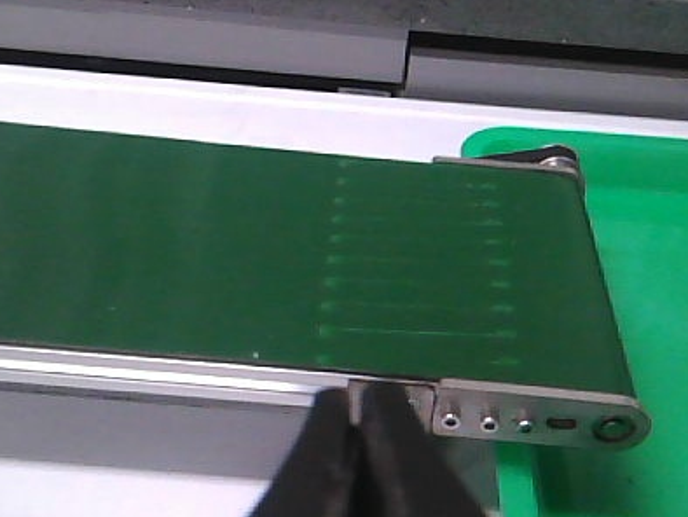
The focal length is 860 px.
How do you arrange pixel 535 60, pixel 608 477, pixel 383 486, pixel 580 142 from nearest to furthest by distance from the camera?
pixel 383 486, pixel 608 477, pixel 580 142, pixel 535 60

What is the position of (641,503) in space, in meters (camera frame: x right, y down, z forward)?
(0.126, 0.104, 0.371)

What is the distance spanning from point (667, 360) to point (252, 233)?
0.220 m

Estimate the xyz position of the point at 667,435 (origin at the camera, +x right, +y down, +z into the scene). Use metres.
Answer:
(0.149, 0.081, 0.400)

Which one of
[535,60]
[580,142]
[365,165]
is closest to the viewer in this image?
[365,165]

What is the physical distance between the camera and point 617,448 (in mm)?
335

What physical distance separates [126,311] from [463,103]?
0.360m

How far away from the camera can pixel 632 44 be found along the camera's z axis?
584 millimetres

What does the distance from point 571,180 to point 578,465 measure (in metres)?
0.141

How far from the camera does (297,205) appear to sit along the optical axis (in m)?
0.406

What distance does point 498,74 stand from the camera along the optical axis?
0.620 m

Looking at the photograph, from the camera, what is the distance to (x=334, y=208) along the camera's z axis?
1.331 ft

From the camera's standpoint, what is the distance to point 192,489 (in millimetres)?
367

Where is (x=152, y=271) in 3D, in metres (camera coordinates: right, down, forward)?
(-0.080, 0.005, 0.363)

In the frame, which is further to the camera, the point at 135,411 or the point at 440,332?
the point at 135,411

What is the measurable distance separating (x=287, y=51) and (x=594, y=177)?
0.762 feet

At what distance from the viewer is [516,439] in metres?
0.334

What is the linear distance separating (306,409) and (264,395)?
0.050 meters

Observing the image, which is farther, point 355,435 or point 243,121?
point 243,121

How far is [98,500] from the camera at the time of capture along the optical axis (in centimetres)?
36.1

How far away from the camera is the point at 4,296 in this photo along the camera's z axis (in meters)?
0.346

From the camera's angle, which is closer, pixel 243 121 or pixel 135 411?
pixel 135 411

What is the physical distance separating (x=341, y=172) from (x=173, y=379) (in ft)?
0.478
